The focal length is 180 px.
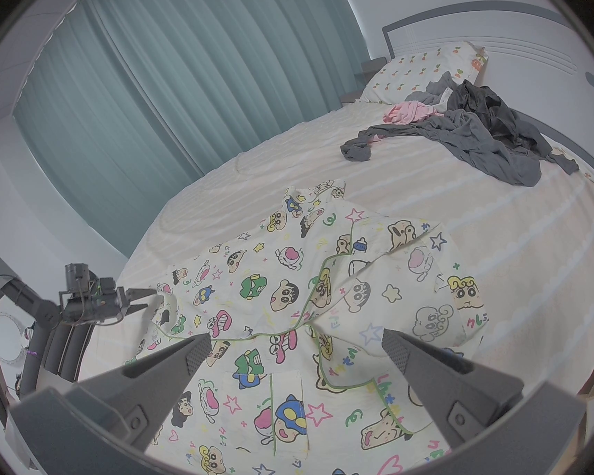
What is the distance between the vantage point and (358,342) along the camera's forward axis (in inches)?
6.28

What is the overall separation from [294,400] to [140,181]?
6.569ft

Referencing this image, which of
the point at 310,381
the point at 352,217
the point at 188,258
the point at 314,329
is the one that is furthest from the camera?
the point at 188,258

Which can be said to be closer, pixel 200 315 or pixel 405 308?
pixel 405 308

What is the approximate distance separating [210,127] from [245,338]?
153.3 cm

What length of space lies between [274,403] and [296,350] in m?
0.065

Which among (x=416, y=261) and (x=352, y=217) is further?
(x=352, y=217)

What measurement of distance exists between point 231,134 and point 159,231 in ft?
3.131

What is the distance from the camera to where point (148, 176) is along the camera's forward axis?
129.6 centimetres

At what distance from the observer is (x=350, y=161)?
44.9 cm

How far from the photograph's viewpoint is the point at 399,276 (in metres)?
0.194

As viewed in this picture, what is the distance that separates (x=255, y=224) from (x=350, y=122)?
2.045ft

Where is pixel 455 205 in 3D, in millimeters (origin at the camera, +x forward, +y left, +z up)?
(229, -253, 54)

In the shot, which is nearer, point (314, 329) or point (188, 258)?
point (314, 329)

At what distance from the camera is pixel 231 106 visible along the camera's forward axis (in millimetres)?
1138

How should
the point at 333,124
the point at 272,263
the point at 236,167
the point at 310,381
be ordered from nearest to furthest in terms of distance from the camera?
the point at 310,381, the point at 272,263, the point at 333,124, the point at 236,167

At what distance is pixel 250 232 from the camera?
37.3 centimetres

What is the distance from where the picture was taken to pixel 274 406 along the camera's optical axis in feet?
0.472

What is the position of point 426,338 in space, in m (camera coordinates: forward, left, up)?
(0.130, -0.122, -0.092)

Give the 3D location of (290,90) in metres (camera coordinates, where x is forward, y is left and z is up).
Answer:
(1.140, 0.042, 1.120)

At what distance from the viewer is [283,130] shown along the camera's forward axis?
4.380 ft

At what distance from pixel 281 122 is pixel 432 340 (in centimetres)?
156.1
